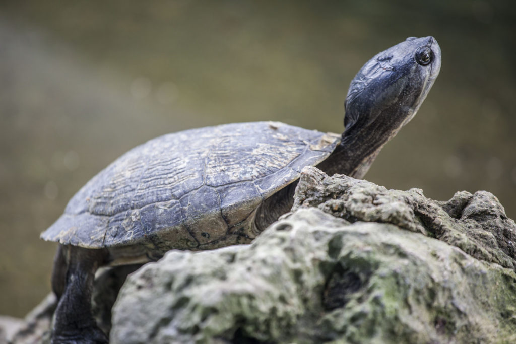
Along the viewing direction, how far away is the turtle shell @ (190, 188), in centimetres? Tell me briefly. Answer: Looking through the camera, the turtle shell @ (190, 188) is about 29.6 cm away.
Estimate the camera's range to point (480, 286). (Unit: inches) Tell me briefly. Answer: Point (480, 286) appears at a camera distance of 8.4 in.
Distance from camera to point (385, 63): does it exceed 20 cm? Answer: yes
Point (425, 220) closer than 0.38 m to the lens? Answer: yes
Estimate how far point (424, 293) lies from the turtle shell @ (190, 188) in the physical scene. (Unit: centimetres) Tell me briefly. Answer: The turtle shell @ (190, 188) and point (424, 293) sit about 15.5 cm from each other.
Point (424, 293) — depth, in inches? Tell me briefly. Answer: The estimated depth of point (424, 293) from the camera is 7.6 in.
